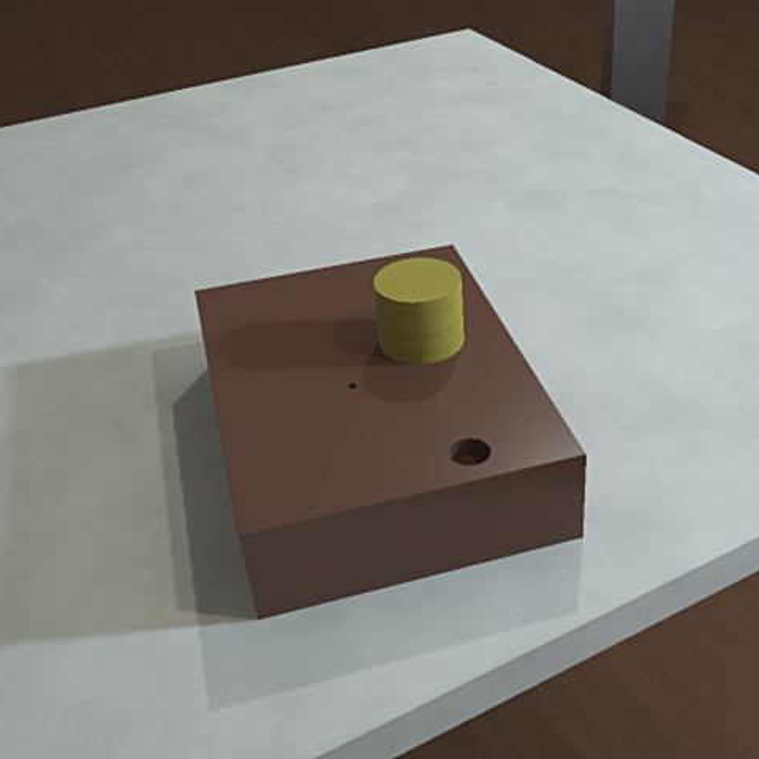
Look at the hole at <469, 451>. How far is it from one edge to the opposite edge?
About 0.8 inches

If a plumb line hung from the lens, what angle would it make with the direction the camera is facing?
About 54°

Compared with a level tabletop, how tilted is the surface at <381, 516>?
About 90°

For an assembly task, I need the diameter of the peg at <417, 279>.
About 1.8 inches

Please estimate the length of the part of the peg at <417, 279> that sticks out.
About 1.5 inches

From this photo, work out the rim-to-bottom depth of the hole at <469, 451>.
About 0.4 inches

